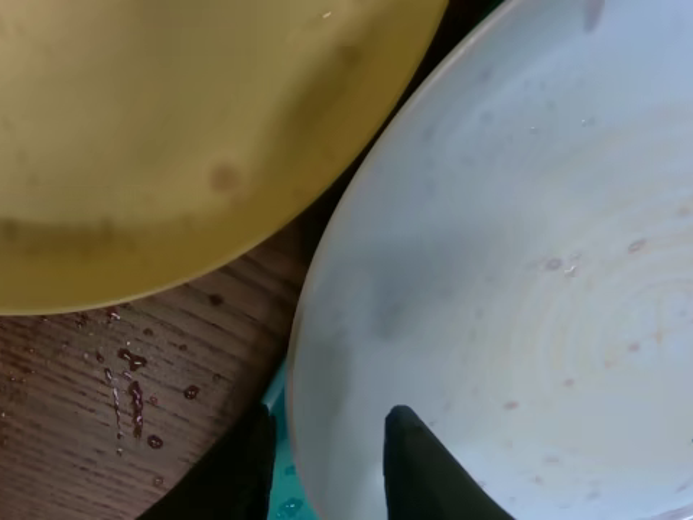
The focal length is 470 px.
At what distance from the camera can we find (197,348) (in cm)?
12.9

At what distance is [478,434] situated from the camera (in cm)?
13.0

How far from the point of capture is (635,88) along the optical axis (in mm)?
96

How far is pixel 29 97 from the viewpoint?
10.2 centimetres

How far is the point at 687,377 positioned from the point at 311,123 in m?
0.122

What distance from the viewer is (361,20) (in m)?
0.099

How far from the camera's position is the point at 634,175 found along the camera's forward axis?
0.105 meters

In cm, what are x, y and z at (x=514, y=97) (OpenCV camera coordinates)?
(3.3, -3.2, 9.2)

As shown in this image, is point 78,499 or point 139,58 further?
point 78,499

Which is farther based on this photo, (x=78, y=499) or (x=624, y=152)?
(x=78, y=499)

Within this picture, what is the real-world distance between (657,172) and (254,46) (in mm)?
93

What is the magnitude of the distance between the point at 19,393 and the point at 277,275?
81 millimetres

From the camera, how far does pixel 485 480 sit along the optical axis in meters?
0.139

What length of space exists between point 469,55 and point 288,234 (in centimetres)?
6.0

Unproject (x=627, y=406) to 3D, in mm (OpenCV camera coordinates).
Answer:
(78, 41, 132)

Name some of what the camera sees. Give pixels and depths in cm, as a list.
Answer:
- yellow plate [126,130]: 10.6 cm

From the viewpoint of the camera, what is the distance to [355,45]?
100mm
